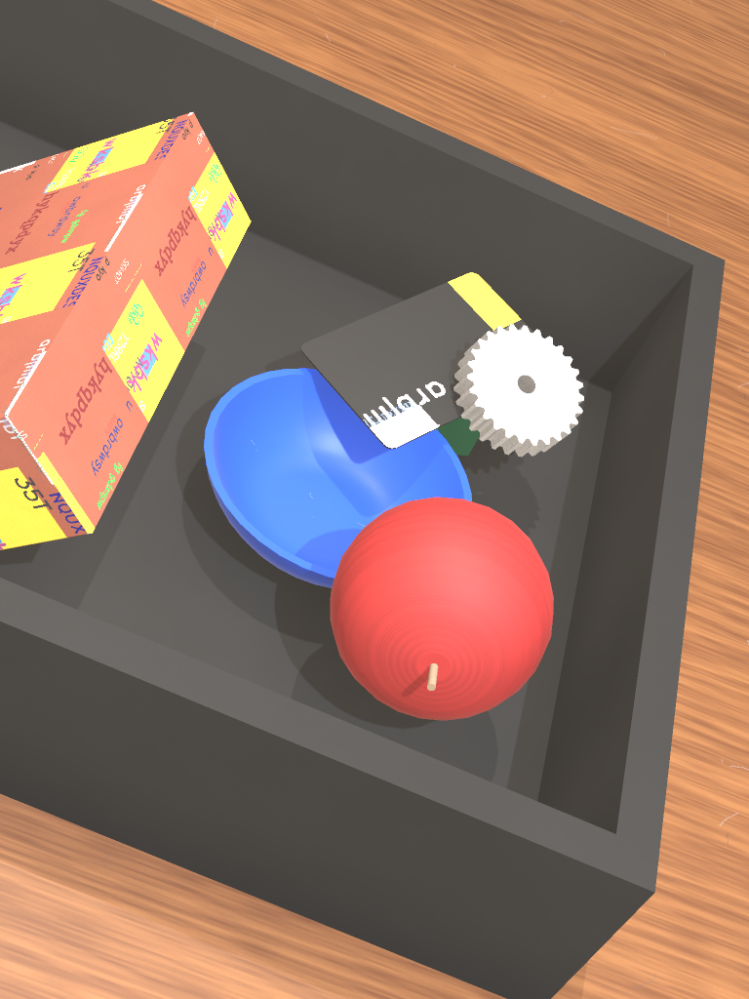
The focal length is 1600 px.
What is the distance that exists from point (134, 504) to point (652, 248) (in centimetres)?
23.0

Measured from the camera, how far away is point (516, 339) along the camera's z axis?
575 millimetres

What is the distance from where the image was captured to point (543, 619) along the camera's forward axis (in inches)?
18.74

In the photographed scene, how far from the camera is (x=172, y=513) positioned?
54.7 cm

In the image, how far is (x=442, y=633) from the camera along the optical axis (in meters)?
0.461

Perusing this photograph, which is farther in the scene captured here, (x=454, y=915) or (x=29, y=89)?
(x=29, y=89)

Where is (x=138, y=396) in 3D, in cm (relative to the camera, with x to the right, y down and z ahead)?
(-7.1, -3.1, 48.4)

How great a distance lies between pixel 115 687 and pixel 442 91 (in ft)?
1.523

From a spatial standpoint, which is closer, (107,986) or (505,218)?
(107,986)

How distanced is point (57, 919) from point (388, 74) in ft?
1.580

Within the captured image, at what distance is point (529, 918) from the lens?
1.452ft

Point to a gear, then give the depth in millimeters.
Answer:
(519,390), 568 millimeters

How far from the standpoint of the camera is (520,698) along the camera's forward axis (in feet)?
1.795

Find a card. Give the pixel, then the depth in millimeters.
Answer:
[410,357], 581 millimeters

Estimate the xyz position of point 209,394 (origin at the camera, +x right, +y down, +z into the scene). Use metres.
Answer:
(-0.061, -0.039, 0.591)

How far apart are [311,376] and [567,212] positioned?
128mm

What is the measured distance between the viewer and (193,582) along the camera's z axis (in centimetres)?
53.0

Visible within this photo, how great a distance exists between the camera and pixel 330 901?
459 millimetres

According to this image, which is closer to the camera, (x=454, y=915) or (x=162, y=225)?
(x=454, y=915)
